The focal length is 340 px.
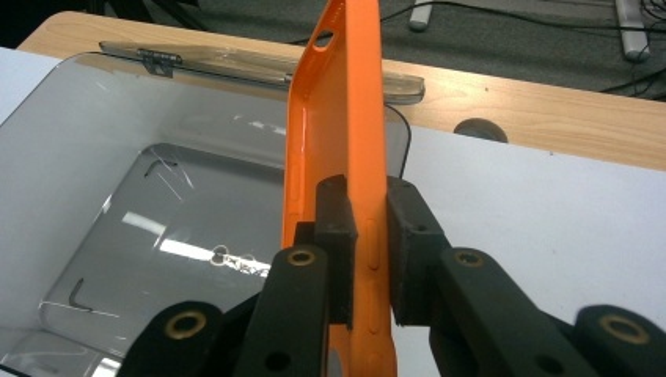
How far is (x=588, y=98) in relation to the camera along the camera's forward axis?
0.336 metres

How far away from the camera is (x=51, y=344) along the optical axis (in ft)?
0.759

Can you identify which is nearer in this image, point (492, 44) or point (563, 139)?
point (563, 139)

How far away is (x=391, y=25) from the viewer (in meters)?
1.364

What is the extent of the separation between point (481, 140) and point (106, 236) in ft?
1.038

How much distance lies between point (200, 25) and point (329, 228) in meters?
1.587

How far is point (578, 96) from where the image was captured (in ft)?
1.110

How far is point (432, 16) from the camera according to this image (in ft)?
4.527

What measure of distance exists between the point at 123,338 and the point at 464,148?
0.294 meters

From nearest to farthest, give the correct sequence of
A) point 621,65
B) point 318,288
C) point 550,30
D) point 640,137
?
1. point 318,288
2. point 640,137
3. point 621,65
4. point 550,30

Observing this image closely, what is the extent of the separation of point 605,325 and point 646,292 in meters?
0.246

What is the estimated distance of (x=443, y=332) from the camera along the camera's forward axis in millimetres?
71

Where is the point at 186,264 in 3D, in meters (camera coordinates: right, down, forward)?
(-0.108, 0.057, 0.252)

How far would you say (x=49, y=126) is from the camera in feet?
0.737

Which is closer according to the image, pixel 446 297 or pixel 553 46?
pixel 446 297

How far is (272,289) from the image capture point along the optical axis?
0.061 m

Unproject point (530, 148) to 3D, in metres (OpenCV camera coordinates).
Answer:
(0.167, -0.033, 0.286)
